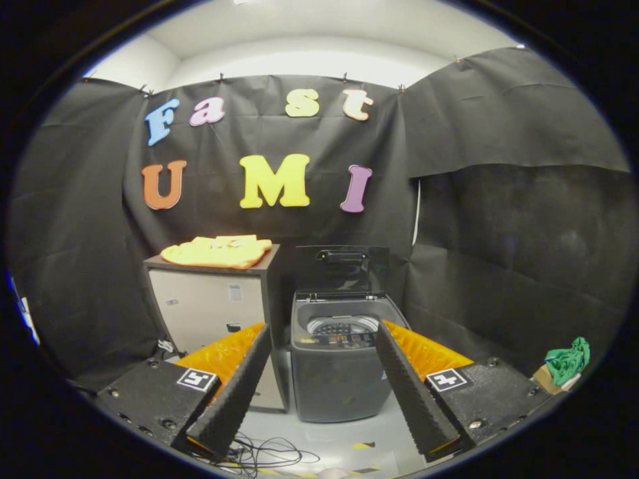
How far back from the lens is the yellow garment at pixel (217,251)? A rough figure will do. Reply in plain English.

The yellow garment at pixel (217,251) is at a depth of 23 inches.

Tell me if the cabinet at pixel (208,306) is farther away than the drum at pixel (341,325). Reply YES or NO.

NO

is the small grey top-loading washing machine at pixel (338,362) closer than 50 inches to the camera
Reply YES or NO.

YES

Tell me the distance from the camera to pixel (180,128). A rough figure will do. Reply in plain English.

From where the picture was taken, pixel (180,128) is about 35 inches away.

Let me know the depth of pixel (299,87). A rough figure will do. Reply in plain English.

The distance from the camera to pixel (299,87) comes out to 37 inches.

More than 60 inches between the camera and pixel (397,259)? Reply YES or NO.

NO

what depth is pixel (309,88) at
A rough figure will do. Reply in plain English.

The depth of pixel (309,88) is 38 inches.

